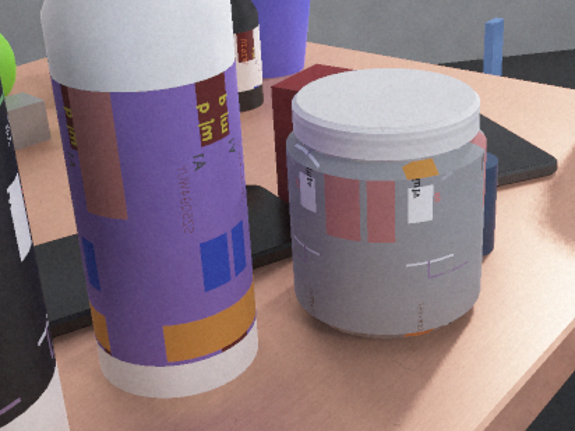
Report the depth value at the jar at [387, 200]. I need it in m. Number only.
0.362

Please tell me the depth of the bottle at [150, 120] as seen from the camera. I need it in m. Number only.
0.320

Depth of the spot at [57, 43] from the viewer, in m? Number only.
0.318

